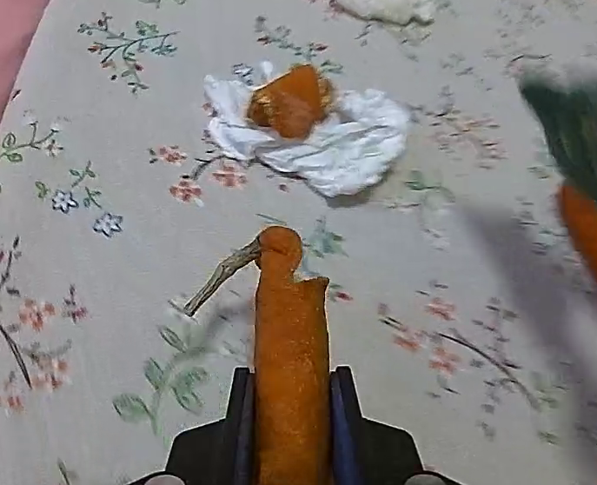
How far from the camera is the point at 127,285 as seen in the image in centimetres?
15.9

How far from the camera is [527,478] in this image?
15.6cm

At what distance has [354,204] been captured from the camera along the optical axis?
20.1 centimetres

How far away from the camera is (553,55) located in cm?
32.0

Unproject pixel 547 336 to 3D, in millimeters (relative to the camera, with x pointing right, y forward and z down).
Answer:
(97, 190, 36)

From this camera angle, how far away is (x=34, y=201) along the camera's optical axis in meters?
0.164

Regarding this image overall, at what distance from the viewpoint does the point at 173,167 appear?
18.8 cm

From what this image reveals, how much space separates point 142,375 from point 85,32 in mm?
159

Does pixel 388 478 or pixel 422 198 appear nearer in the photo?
pixel 388 478

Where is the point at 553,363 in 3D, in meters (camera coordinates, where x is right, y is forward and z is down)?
(0.097, 0.184, 0.046)

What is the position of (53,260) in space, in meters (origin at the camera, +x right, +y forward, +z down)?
(-0.077, 0.156, 0.005)

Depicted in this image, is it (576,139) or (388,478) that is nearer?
(388,478)

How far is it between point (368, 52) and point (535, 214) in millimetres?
115

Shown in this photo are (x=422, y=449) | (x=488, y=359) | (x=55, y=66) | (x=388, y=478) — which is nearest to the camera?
(x=388, y=478)

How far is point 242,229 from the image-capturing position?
18.2 centimetres

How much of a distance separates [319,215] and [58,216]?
9.1cm

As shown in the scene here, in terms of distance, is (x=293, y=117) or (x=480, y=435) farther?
(x=293, y=117)

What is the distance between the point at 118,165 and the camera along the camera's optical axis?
0.182 metres

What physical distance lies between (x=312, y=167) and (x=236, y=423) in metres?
0.122

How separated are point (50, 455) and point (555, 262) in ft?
0.671

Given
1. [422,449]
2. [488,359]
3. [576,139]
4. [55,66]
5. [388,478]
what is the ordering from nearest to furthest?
[388,478]
[576,139]
[422,449]
[488,359]
[55,66]

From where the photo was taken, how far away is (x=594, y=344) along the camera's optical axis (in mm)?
194

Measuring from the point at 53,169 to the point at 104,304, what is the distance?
5.6 cm
